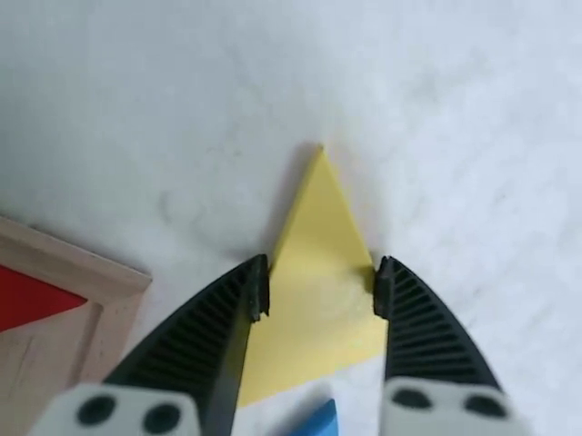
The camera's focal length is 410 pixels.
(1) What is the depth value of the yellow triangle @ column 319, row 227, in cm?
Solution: Close to 11.6 cm.
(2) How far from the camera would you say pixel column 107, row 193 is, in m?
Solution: That's 0.117 m.
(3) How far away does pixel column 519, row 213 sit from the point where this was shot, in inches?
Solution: 4.6 in from the camera.
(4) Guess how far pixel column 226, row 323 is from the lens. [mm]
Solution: 98 mm, roughly.
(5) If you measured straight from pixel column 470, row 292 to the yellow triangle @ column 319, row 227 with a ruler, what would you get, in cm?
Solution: About 5.1 cm, straight-line.
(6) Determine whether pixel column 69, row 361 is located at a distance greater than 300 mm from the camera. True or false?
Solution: false
